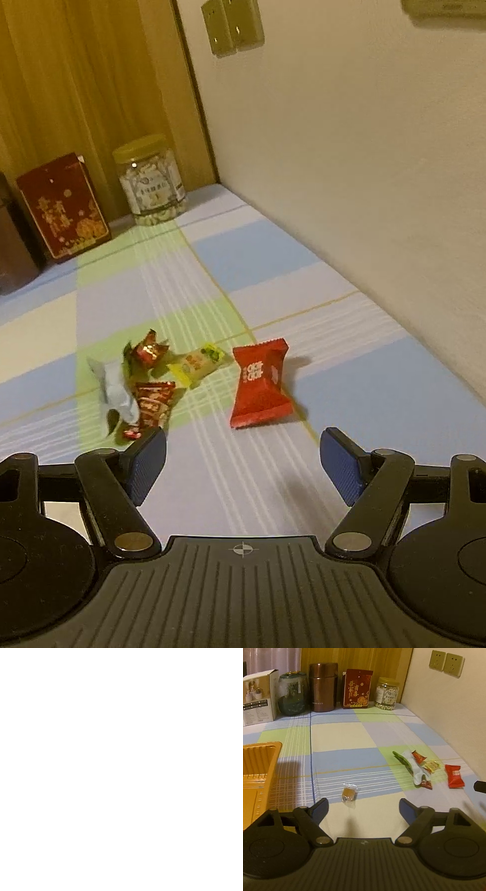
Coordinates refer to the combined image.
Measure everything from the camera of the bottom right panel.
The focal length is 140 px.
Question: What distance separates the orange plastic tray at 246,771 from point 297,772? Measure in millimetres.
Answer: approximately 133 millimeters

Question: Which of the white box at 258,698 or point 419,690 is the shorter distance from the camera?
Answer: the white box at 258,698

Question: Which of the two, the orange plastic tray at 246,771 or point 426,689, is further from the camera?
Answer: point 426,689

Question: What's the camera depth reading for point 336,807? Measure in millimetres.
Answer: approximately 236 millimeters

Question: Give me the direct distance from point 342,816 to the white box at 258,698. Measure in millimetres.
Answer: approximately 467 millimeters

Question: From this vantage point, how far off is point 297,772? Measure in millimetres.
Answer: approximately 280 millimeters

